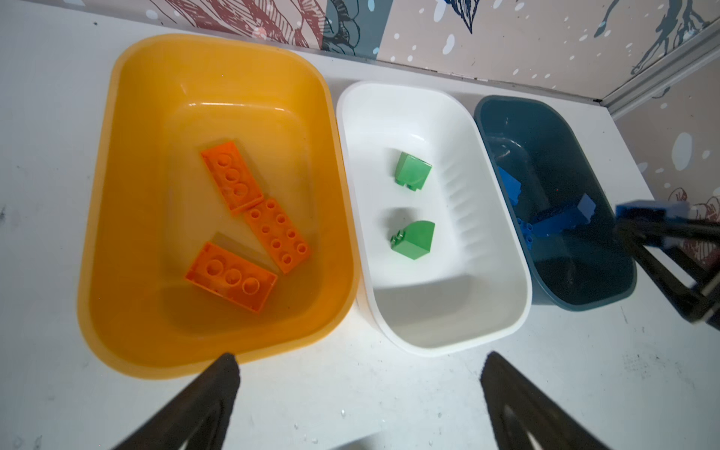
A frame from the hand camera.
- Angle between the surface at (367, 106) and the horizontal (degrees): 81
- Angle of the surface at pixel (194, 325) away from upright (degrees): 89
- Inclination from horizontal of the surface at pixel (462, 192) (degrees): 84
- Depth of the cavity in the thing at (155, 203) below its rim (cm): 6.4
